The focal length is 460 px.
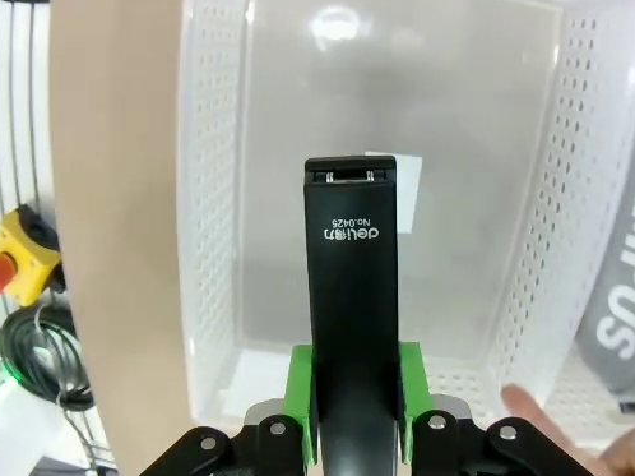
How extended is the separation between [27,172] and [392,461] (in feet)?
1.563

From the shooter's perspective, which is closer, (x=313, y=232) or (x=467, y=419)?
(x=467, y=419)

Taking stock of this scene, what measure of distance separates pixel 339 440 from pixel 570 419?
0.774 feet

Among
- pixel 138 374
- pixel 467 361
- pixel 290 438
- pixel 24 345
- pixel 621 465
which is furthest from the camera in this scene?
pixel 24 345

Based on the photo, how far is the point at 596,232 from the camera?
0.206 m

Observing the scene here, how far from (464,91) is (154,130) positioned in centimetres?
19.3

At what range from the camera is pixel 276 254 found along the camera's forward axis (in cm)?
30.5

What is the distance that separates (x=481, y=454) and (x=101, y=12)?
30.7 centimetres

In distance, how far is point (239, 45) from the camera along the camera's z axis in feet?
0.812

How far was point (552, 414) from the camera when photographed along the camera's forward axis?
0.288 meters

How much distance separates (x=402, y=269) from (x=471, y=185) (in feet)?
0.235

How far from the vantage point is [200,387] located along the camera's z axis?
0.887ft

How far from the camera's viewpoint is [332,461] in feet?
0.458

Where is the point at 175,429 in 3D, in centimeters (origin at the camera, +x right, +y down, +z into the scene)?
(-13.0, 17.1, 38.2)

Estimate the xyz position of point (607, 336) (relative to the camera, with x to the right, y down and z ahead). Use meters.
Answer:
(0.200, 0.069, 0.273)

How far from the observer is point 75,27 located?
25.6 cm

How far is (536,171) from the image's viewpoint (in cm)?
26.7

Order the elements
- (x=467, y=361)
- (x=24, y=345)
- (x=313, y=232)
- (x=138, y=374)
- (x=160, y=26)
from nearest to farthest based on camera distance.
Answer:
(x=313, y=232) → (x=160, y=26) → (x=467, y=361) → (x=138, y=374) → (x=24, y=345)

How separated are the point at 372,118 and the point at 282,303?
139mm

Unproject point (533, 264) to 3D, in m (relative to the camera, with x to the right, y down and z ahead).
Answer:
(0.134, 0.017, 0.268)

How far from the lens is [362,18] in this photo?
0.800 feet

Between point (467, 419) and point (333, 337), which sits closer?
point (467, 419)

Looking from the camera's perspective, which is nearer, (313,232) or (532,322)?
(313,232)
